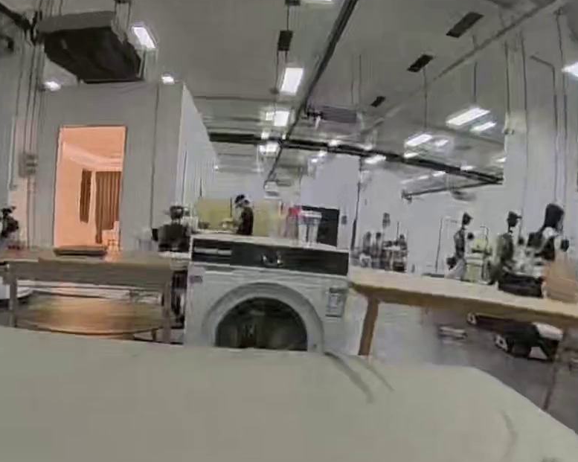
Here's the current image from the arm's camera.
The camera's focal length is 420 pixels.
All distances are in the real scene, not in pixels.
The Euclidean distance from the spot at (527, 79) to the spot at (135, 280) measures 6.93 meters.
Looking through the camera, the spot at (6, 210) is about 3.43 meters away.
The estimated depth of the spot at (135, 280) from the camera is 1.60 meters.
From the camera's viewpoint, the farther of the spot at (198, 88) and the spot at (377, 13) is the spot at (198, 88).
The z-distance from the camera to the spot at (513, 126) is 6.38 meters.
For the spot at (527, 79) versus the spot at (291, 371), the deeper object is the spot at (527, 79).
